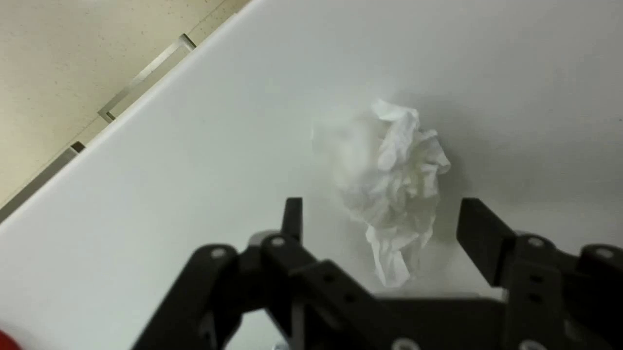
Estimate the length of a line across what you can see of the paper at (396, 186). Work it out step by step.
Actual size: about 5.2 cm
Edge pixels: (348, 211), (448, 161)
Size in pixels = sqrt((448 - 348)^2 + (211 - 161)^2) = 112 px
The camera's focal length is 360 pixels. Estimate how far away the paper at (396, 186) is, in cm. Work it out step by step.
Depth = focal length * actual size / size in pixels = 360 * 5.2 / 112 = 16.7 cm
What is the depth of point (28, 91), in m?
1.04
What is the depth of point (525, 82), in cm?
15.6
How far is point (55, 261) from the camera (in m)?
0.20
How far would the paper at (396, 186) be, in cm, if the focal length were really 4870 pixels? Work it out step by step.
Depth = focal length * actual size / size in pixels = 4870 * 5.2 / 112 = 226.1 cm
